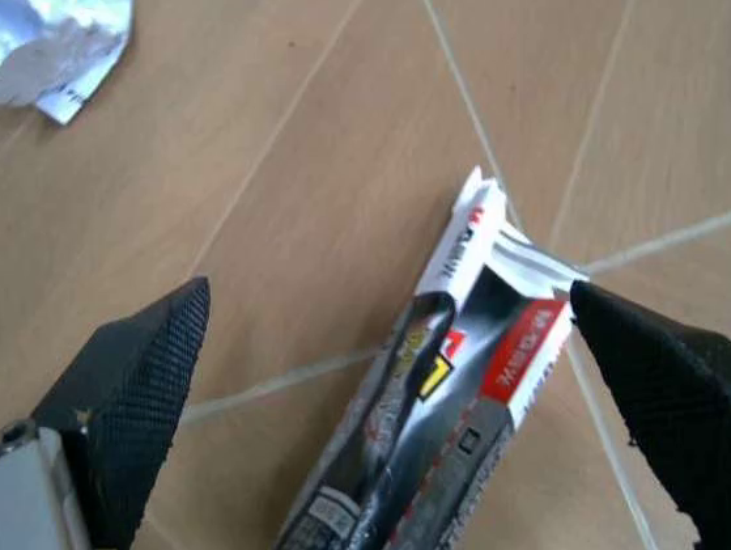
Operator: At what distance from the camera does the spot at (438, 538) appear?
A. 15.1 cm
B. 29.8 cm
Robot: A. 15.1 cm
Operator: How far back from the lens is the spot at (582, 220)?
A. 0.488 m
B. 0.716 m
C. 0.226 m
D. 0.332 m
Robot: C. 0.226 m
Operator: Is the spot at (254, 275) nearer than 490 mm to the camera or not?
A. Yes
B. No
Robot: A. Yes
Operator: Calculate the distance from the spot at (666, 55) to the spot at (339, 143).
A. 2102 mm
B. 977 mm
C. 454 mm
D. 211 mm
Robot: D. 211 mm
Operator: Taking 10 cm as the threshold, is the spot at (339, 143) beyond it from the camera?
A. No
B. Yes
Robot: B. Yes
